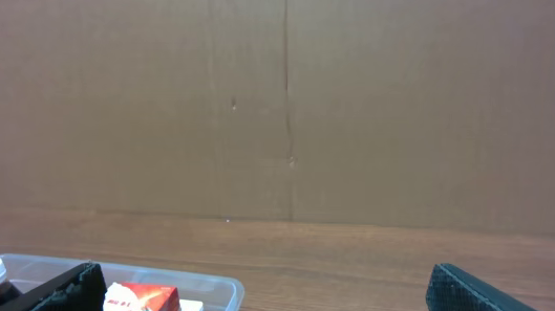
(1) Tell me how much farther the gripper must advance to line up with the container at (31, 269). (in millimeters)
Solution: about 235 mm
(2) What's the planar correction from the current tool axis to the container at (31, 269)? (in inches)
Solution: 10.8 in left, then 8.5 in down
